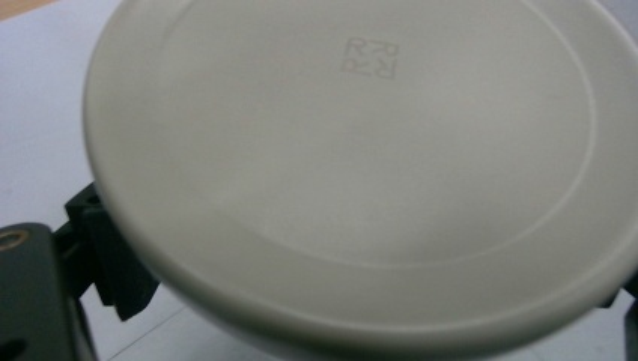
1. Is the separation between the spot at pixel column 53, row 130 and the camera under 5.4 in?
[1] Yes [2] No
[2] No
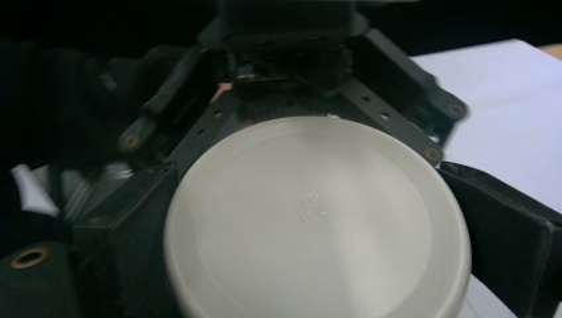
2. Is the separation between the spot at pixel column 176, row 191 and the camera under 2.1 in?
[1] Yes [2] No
[2] No
